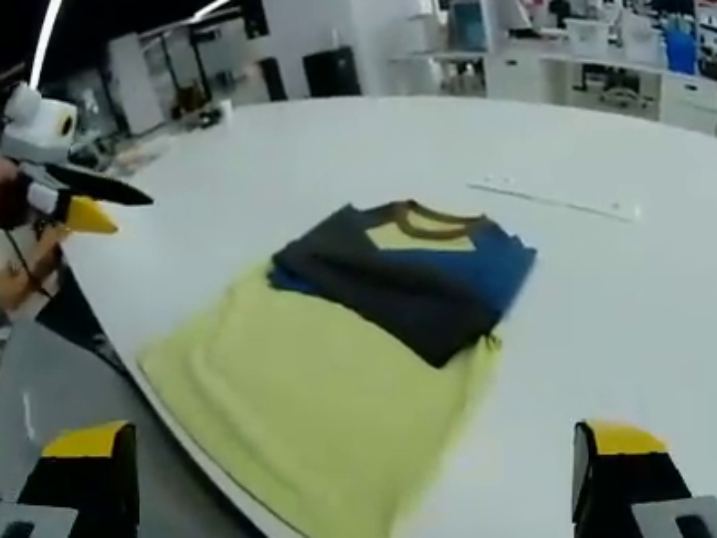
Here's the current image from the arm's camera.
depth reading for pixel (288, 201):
0.71 m.
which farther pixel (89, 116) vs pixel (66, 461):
Pixel (89, 116).
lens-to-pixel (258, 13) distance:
2.97 m.
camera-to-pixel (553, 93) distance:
2.22 m.
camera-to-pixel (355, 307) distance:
0.43 m.
